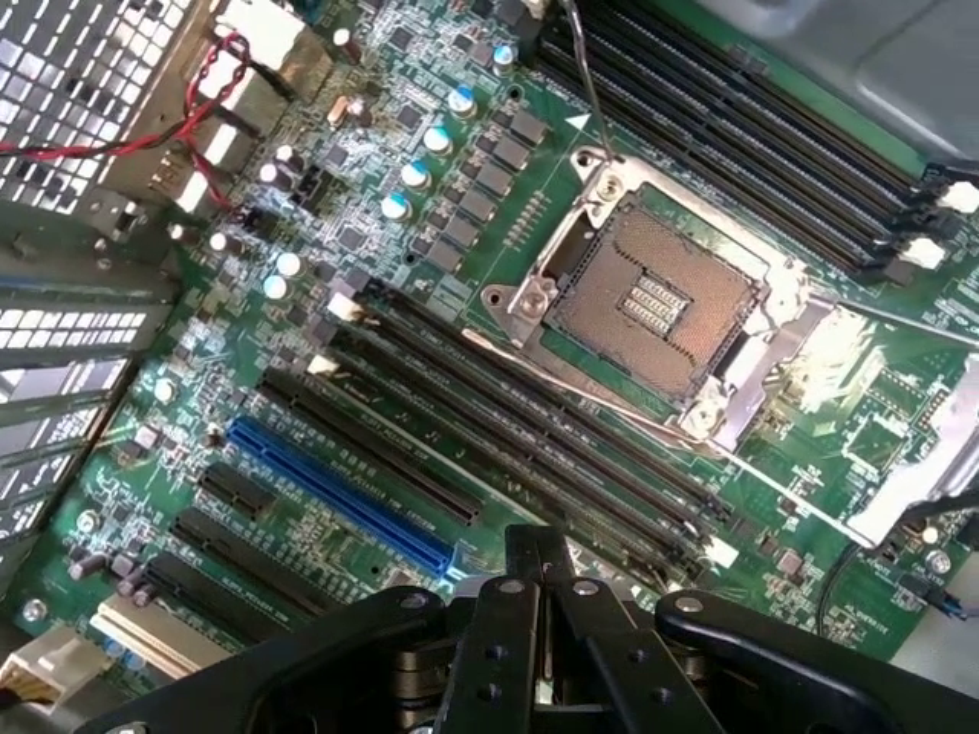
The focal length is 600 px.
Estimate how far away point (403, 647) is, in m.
0.10
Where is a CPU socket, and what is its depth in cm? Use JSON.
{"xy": [658, 298], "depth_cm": 20.8}
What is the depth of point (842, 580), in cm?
21.2
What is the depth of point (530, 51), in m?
0.19
